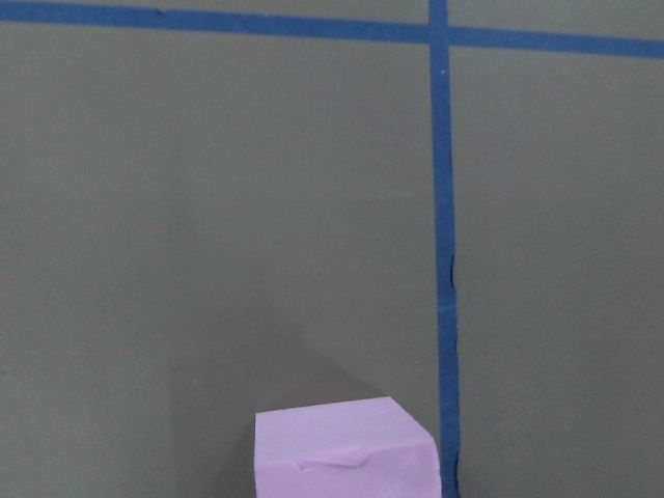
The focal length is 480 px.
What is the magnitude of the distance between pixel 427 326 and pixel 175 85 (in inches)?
6.43

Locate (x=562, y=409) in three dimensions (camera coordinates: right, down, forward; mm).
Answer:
(115, 79, 240)

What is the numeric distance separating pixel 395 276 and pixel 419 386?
0.054 m

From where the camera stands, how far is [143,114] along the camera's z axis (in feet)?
0.717

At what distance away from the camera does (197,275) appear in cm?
21.8

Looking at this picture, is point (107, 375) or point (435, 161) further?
point (435, 161)

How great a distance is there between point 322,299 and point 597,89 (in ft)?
0.594

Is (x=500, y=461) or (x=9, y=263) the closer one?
(x=9, y=263)

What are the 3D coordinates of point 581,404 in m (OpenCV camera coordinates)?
(0.126, 0.077, 0.242)

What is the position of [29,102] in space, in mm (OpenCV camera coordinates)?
(-134, -66, 212)

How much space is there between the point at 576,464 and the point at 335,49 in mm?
237

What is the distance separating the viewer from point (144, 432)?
21.2 centimetres

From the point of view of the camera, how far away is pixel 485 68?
243 millimetres

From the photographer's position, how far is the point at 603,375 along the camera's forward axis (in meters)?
0.244

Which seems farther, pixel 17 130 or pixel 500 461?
pixel 500 461

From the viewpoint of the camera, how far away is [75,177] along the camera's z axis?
0.213 metres

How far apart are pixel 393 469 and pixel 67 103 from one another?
0.203m

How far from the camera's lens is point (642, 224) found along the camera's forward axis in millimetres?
252

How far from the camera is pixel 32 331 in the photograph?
208mm

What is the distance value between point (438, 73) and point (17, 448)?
0.846ft

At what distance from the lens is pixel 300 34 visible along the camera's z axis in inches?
9.07
